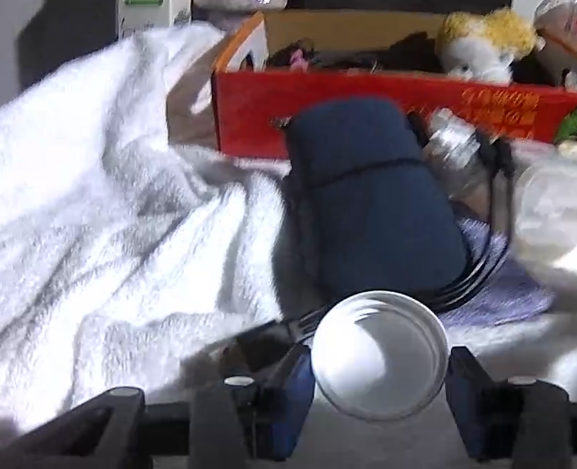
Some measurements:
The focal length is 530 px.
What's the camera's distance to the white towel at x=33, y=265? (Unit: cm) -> Around 24.2 centimeters.
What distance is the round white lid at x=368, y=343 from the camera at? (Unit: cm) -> I'd say 15.1 centimeters.
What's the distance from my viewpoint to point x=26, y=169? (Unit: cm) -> About 33.2 centimeters.
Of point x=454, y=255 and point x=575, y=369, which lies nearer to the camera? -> Point x=575, y=369, it seems.
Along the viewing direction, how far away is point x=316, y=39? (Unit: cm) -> The camera is 54.0 centimeters from point x=316, y=39.
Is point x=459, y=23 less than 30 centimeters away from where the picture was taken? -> nope
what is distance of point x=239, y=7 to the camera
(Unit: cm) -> 58.7 centimeters from the camera.
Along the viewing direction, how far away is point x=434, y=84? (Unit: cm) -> Maybe 34.3 centimeters.
